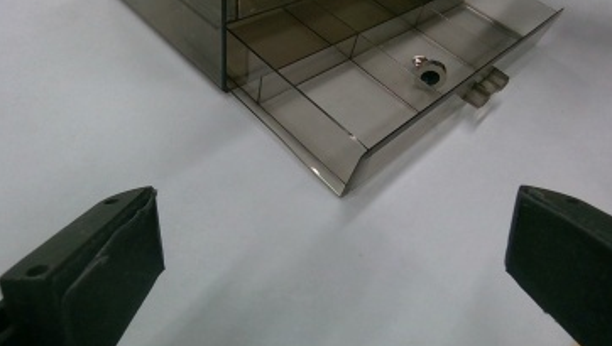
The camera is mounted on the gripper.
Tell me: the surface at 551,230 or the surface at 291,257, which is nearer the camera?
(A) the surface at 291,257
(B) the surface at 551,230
B
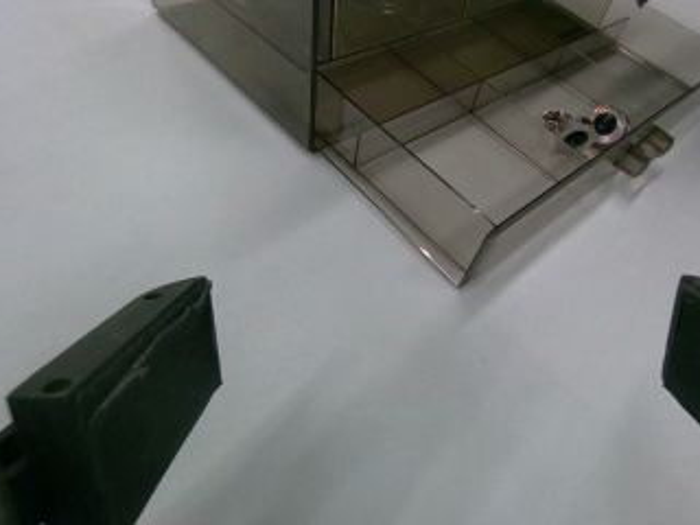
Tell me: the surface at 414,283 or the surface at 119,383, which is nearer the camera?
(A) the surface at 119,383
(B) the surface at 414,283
A
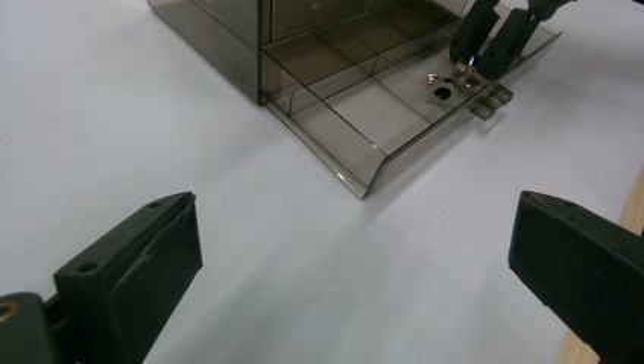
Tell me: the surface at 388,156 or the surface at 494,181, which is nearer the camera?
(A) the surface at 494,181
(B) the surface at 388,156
B
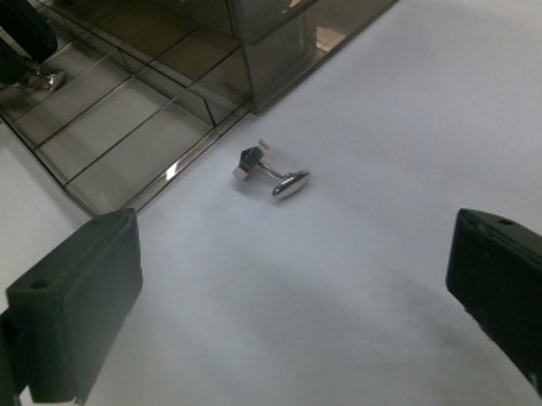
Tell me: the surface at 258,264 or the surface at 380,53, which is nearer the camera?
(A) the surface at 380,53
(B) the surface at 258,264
B
